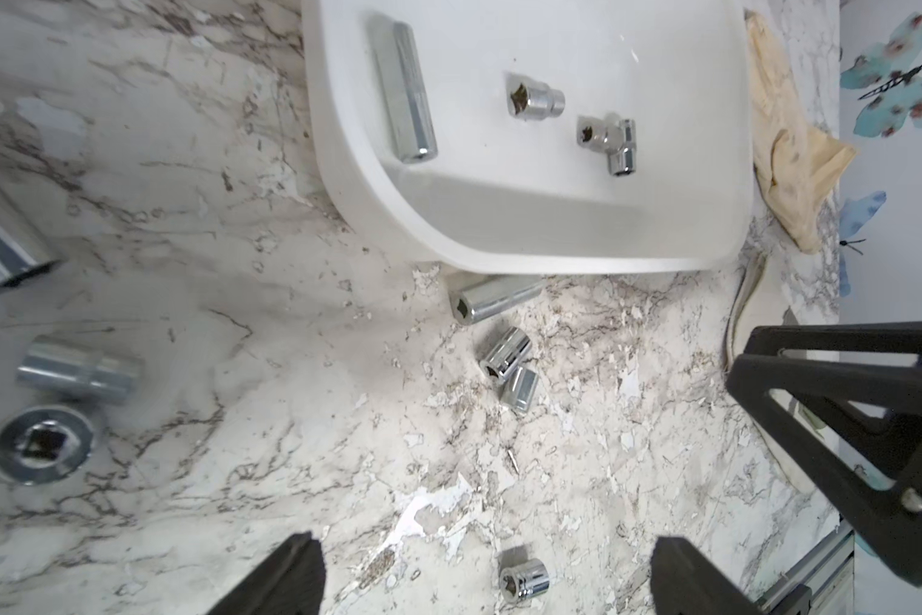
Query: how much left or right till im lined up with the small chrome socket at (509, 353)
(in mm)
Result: 13 mm right
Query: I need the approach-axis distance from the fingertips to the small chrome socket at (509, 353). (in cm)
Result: 11.3 cm
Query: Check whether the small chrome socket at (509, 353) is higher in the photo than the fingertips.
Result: yes
